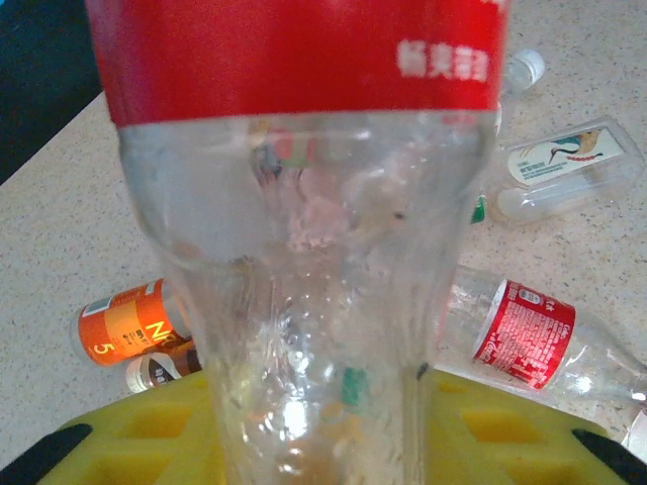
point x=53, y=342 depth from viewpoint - 404 mm
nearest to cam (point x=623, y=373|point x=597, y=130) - point x=623, y=373
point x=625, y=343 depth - 284 mm
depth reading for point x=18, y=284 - 449 mm
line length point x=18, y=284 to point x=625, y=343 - 596 mm
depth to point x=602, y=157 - 287 mm
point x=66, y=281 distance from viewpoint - 434 mm
